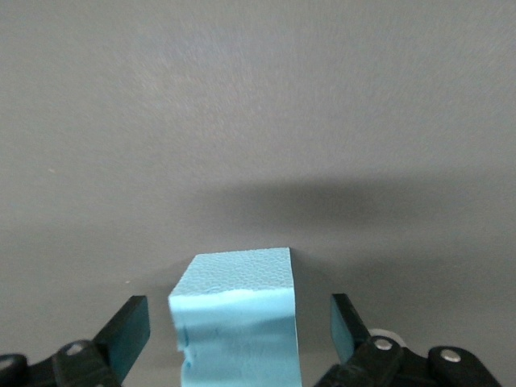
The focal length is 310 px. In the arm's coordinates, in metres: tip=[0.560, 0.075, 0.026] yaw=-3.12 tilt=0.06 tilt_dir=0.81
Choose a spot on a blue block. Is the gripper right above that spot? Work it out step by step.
Blue block: at (237, 323)
Going straight down, the gripper lands at: (240, 315)
Offset right in the picture ≈ 0.002 m
Offset up in the picture ≈ 0.013 m (as if seen from straight overhead; perspective puts the point's pixel below the landing spot)
Picture right, in the arm's axes = (cos(yaw), sin(yaw)) = (cos(-3.12), sin(-3.12)) = (-1.000, -0.022)
Picture up, in the arm's axes = (-sin(yaw), cos(yaw)) = (0.022, -1.000)
Move = offset right · picture right + offset up · picture up = 0.002 · (-1.000, -0.022) + 0.013 · (0.022, -1.000) = (-0.002, -0.013) m
Goal = tip + move = (0.560, 0.075) + (-0.002, -0.013) = (0.558, 0.062) m
Distance to move = √((-0.002)² + (-0.013)²) = 0.013 m
Lined up (within 0.02 m)? 0.013 < 0.02, so yes
